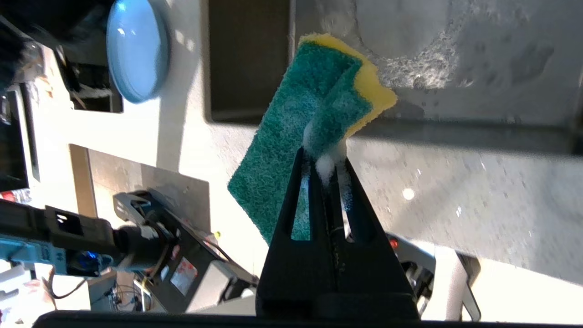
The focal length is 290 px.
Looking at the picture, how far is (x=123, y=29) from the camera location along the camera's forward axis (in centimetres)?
58.2

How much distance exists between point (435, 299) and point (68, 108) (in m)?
1.213

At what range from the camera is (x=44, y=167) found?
1085mm

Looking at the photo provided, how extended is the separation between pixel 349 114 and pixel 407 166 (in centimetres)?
21.8

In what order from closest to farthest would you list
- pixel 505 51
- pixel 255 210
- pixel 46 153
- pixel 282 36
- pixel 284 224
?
pixel 284 224 < pixel 255 210 < pixel 505 51 < pixel 282 36 < pixel 46 153

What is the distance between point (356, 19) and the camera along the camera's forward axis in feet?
1.649

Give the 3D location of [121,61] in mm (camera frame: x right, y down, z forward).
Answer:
(-351, -211, 596)

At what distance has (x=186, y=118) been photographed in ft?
1.663

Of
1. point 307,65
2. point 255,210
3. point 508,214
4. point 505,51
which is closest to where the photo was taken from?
point 307,65

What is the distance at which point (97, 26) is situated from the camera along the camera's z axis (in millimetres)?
620

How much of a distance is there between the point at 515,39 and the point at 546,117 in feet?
0.353

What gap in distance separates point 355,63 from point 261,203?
0.076 m

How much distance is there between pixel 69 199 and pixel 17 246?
75.6 centimetres

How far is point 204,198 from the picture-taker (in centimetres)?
191.0

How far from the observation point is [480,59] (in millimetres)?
406

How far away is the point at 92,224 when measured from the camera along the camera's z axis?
19.95 inches

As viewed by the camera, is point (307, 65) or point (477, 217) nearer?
point (307, 65)

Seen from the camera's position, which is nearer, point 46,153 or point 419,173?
point 419,173

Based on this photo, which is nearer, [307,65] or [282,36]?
[307,65]

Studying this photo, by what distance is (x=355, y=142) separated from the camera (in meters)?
0.332

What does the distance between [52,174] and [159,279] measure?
0.774 meters

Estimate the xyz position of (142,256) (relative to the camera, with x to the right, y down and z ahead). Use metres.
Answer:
(-0.287, 0.174, 0.555)

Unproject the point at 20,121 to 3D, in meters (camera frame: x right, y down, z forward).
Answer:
(-1.030, -0.162, 1.100)
